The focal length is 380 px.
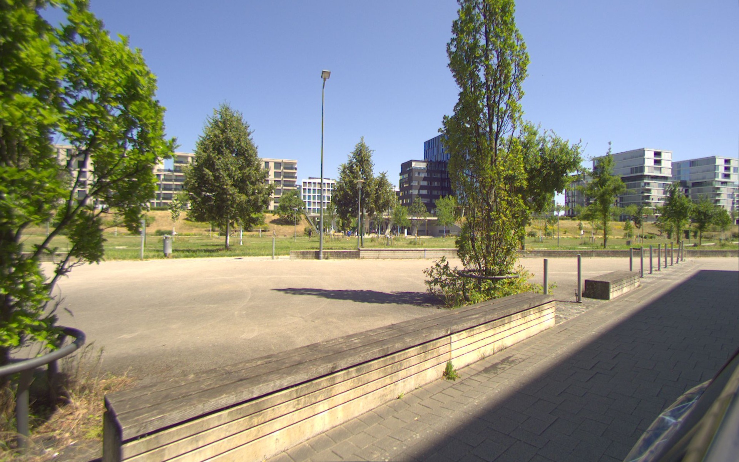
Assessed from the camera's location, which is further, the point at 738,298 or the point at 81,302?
the point at 738,298

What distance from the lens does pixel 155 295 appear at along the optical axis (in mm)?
8187

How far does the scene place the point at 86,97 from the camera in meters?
2.55

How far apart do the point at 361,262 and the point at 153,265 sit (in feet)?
24.1

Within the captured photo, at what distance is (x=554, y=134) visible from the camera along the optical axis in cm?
2082

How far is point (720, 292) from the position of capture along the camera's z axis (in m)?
9.17

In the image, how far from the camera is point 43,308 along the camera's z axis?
281 inches

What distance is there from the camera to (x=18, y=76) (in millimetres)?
2303

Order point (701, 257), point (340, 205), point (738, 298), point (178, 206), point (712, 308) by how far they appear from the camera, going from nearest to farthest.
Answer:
point (712, 308) < point (738, 298) < point (701, 257) < point (340, 205) < point (178, 206)

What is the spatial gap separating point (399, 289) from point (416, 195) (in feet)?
128

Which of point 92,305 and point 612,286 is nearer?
point 92,305

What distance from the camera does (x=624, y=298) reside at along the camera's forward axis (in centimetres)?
843

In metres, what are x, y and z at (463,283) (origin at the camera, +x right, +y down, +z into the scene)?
(2.07, 1.15, 7.96)

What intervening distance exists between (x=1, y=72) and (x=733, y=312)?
10.1 meters

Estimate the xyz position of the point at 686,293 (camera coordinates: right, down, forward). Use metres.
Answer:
(7.47, 1.50, 8.88)

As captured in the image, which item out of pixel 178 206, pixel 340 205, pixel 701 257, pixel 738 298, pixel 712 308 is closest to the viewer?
pixel 712 308

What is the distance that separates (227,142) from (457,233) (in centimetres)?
1666

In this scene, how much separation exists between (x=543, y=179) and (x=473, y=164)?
15.6 metres

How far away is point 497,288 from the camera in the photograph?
7219mm

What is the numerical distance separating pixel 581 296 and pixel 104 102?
8.56 meters

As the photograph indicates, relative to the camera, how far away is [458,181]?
7.99 m

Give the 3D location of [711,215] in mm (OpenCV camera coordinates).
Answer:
(42085, -1326, 46300)

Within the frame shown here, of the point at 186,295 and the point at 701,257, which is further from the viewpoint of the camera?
the point at 701,257
